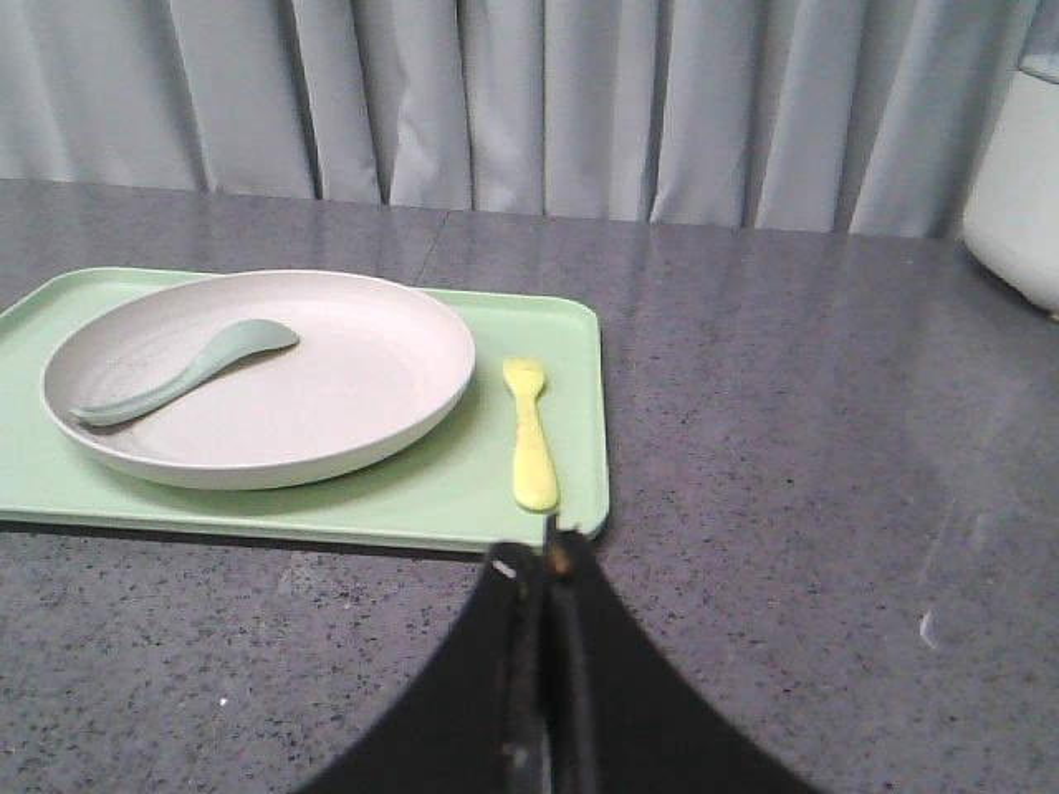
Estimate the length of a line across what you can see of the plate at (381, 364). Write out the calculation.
Real span ~ 21.7 cm
Edges: (42, 391), (471, 369)
Apparent span = sqrt((471 - 42)**2 + (391 - 369)**2) = 430 px
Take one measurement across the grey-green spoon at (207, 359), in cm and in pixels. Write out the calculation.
Real span ~ 13.4 cm
Edges: (79, 421), (283, 324)
Apparent span = sqrt((283 - 79)**2 + (421 - 324)**2) = 226 px
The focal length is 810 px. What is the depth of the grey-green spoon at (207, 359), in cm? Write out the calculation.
Depth = focal length * real span / apparent span = 810 * 13.4 / 226 = 48.0 cm
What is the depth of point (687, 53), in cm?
72.1
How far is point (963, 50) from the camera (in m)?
0.70
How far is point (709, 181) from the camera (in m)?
0.78
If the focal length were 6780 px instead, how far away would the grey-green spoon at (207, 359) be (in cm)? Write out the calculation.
Depth = focal length * real span / apparent span = 6780 * 13.4 / 226 = 402.0 cm
